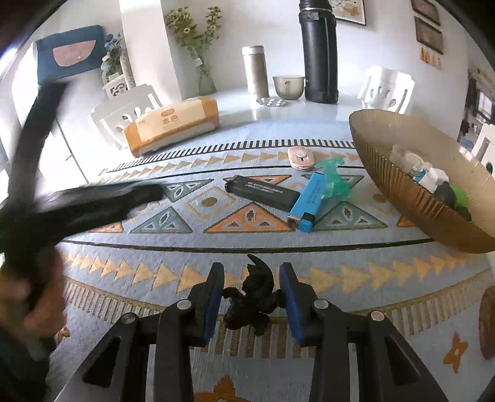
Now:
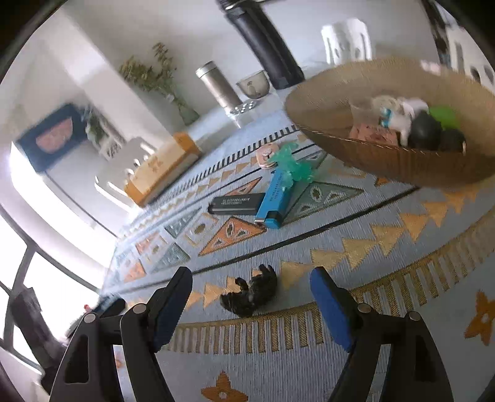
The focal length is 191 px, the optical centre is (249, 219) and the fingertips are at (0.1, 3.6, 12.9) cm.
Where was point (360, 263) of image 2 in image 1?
[381, 287]
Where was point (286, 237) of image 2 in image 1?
[317, 243]
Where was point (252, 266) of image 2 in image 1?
[277, 263]
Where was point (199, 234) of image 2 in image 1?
[208, 208]
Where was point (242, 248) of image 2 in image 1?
[264, 240]
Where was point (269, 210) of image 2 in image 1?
[305, 212]
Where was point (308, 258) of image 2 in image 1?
[338, 270]
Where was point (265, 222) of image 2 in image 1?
[300, 221]
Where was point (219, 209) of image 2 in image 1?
[242, 190]
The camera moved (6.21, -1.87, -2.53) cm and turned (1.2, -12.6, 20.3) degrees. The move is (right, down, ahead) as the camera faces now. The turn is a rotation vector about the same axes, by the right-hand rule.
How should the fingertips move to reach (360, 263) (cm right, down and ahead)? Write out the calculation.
Same point in image 1: (381, 287)
Lens distortion: too large to triangulate
Depth by eye ~ 11.7 cm
Right of the camera ~ 7.9 cm
Down from the camera ~ 3.1 cm
From the fingertips = (right, down, depth) - fingertips = (7.9, 3.1, 11.7) - (0.1, 3.6, 12.9) = (7.8, -0.5, -1.2) cm
Is that point where the fingertips would close? no
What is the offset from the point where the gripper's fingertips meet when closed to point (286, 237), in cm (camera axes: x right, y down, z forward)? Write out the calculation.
Same point in image 1: (317, 243)
Lens distortion: small
Without the rotation = (317, 243) rotated by (-1.2, 12.6, -20.3) degrees = (374, 214)
Disparity in x = 374 - 286 = 88 px
Pixels from centre = 374 - 249 = 125 px
Depth = (focal length * move right - pixels from centre * move ahead) / disparity = (191 * 6.21 - 125 * (-2.53)) / 88 = (1186.11 - (-316.25)) / 88 = 1502.36 / 88 = 17.1 cm
Right of the camera = (x - centre x) * depth / focal length = (286 - 249) * 17.1 / 191 = 3.3 cm
Down from the camera = (y - centre y) * depth / focal length = (237 - 219) * 17.1 / 191 = 1.6 cm
From the fingertips = (right, down, depth) - fingertips = (3.3, 1.6, 17.1) - (0.1, 3.6, 12.9) = (3.2, -2.0, 4.2) cm
Is that point where the fingertips would close? no
